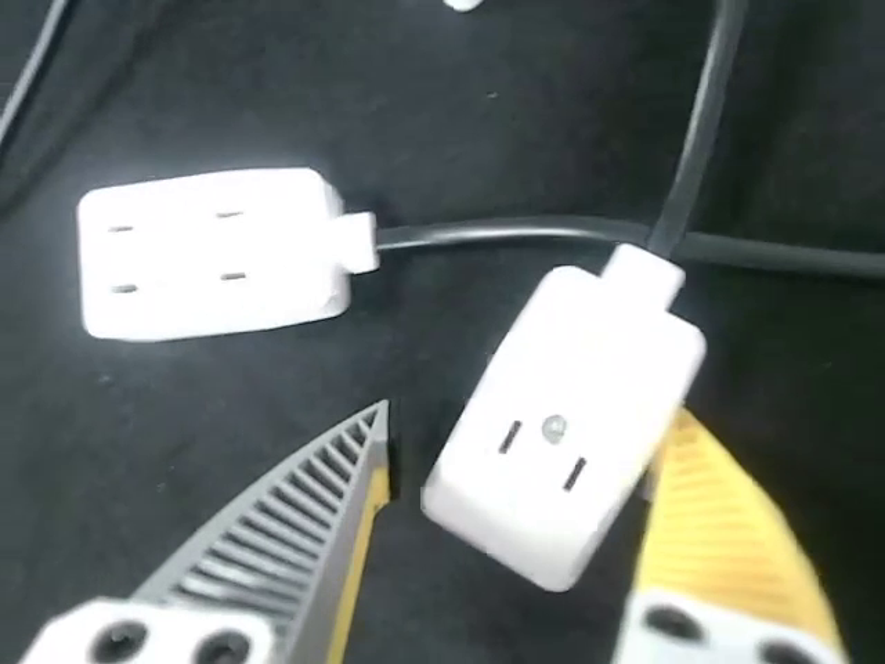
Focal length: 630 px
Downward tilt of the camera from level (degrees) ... 78
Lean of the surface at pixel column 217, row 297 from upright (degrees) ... 73
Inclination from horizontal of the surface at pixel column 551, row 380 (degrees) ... 2
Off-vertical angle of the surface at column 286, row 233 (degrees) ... 63
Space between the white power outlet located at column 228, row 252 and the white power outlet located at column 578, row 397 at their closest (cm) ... 3.0
